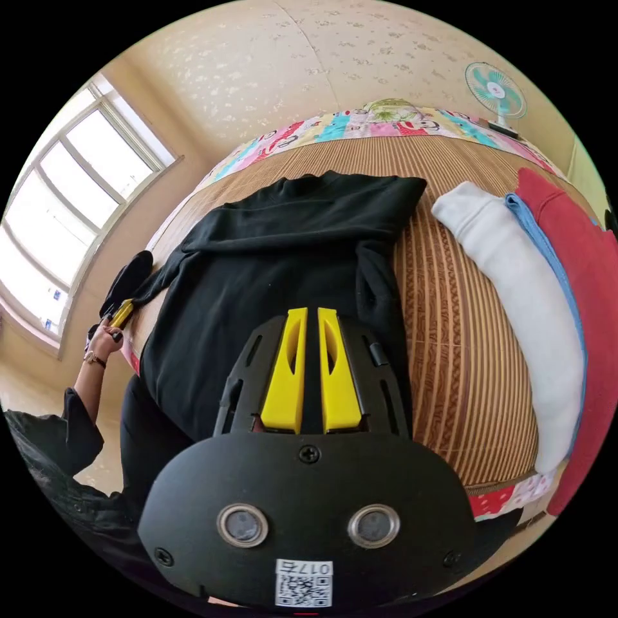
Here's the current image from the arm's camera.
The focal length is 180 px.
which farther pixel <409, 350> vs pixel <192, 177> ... pixel <192, 177>
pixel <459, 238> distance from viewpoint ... 15.6 centimetres
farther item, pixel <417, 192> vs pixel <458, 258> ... pixel <417, 192>
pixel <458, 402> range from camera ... 11.3 centimetres
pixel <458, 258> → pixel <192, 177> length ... 196.8 centimetres
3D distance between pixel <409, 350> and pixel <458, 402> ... 6.9 centimetres
